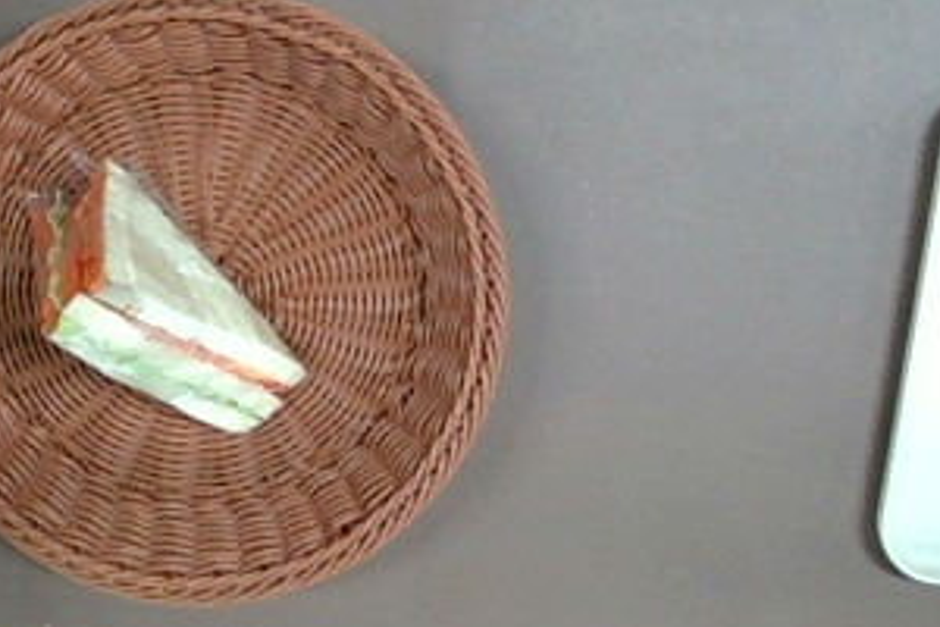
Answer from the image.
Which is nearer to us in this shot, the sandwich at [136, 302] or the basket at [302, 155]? the sandwich
